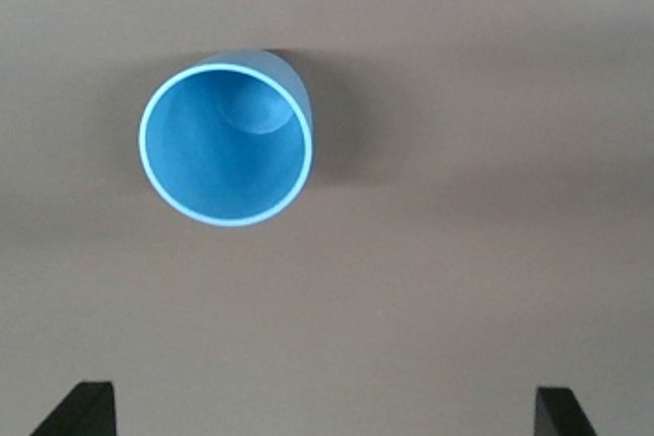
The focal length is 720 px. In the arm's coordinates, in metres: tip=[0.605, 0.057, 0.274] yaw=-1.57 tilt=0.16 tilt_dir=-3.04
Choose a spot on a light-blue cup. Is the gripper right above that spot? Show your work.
Light-blue cup: at (229, 122)
Going straight down, the gripper lands at: (348, 118)
Error right in the image ~ -0.070 m
Error up in the image ~ -0.001 m
Image right, in the arm's axes = (cos(yaw), sin(yaw)) = (cos(-1.57), sin(-1.57)) = (0.001, -1.000)
Image up, in the arm's axes = (-sin(yaw), cos(yaw)) = (1.000, 0.001)
Move = error right * image right + error up * image up = -0.070 * (0.001, -1.000) + (-0.001) * (1.000, 0.001) = (-0.001, 0.070) m
Target = tip + move = (0.605, 0.057) + (-0.001, 0.070) = (0.604, 0.127) m
Distance to move = sqrt((-0.001)**2 + 0.070**2) = 0.070 m
Lined up (within 0.02 m)? 0.070 >= 0.02, so no
